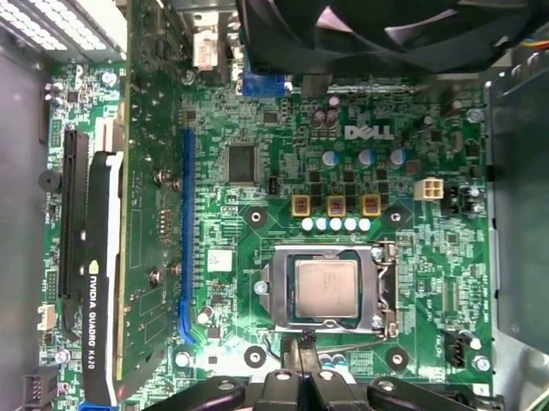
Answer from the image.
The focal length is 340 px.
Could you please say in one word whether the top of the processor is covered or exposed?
Exposed

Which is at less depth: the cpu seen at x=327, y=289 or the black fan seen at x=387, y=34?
the black fan

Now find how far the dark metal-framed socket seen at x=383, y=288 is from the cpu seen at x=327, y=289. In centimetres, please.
3.1 centimetres

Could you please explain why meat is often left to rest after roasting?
Resting lets the juices settle back through the meat, so less is lost when it is carved.

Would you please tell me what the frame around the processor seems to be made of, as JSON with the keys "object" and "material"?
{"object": "frame around the processor", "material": "metal"}

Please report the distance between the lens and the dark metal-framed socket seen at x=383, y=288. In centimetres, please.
17.9 centimetres

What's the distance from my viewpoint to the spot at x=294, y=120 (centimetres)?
18.8 centimetres

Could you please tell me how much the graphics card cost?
I'm sorry, but I can't tell what the graphics card cost from the photo.

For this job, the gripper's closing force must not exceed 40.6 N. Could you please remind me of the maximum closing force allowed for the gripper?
The gripper's closing force must not exceed 40.6 N.

